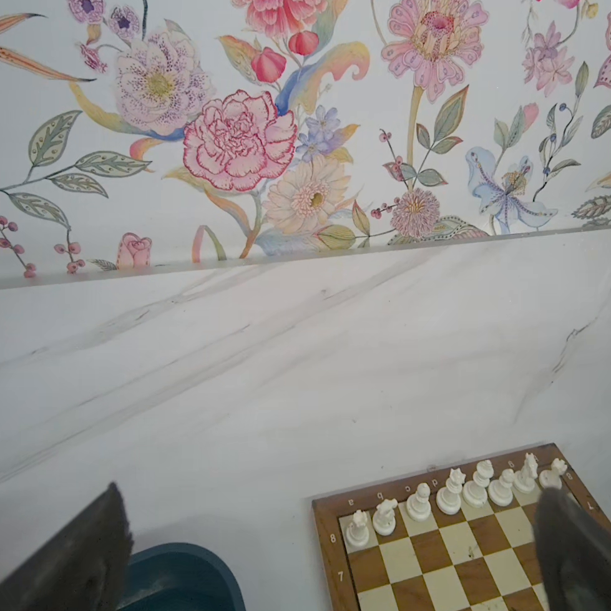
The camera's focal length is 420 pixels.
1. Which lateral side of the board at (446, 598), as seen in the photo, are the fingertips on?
left
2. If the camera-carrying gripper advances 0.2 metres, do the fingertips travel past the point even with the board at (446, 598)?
Yes.
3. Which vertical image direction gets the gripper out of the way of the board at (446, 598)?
up
